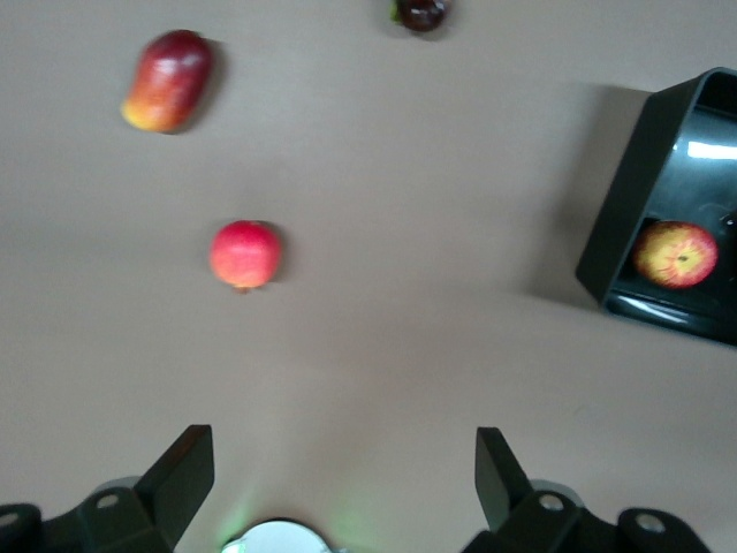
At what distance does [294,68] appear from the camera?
49.7cm

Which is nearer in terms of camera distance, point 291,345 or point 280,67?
point 280,67

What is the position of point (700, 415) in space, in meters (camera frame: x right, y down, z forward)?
(0.445, 0.181, 0.598)

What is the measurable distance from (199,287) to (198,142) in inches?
7.19

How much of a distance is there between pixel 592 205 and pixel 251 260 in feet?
1.316

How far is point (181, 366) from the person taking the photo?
24.41 inches

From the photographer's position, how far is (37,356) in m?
0.627

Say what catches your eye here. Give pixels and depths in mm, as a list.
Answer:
- apple (676, 255): 469 mm

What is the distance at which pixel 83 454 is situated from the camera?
67.5 centimetres

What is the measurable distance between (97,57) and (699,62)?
665 millimetres

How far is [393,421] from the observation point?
2.056ft

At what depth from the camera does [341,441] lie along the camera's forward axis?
64.2cm

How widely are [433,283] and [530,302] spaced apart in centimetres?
12.5

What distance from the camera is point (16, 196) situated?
1.832ft

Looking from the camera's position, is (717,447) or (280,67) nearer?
(280,67)

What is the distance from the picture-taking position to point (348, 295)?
1.884ft

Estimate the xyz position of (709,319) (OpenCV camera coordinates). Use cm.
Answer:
(42.3, 4.8, 55.3)

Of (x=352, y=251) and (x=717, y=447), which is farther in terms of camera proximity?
(x=717, y=447)
